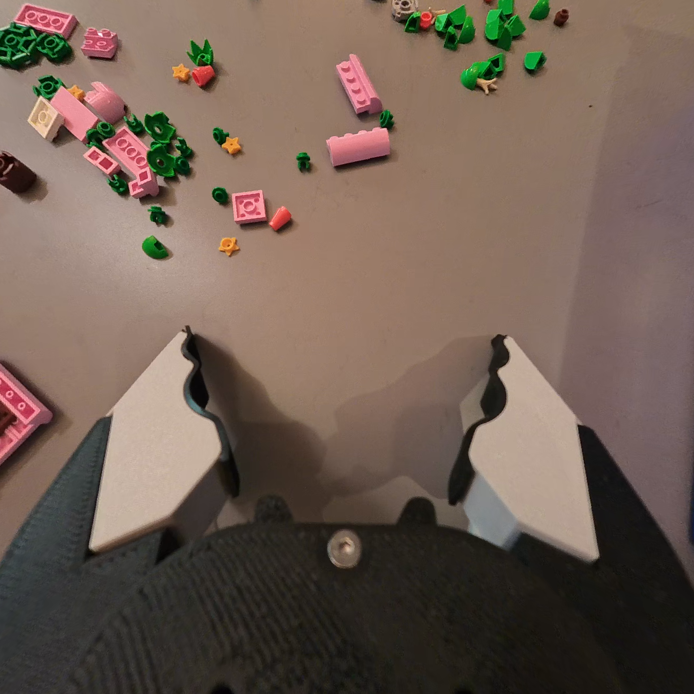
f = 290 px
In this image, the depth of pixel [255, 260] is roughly 15 centimeters.
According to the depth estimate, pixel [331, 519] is 13 centimeters from the camera.
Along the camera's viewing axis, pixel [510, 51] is 18 centimeters out.
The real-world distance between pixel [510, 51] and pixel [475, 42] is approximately 2 centimeters.
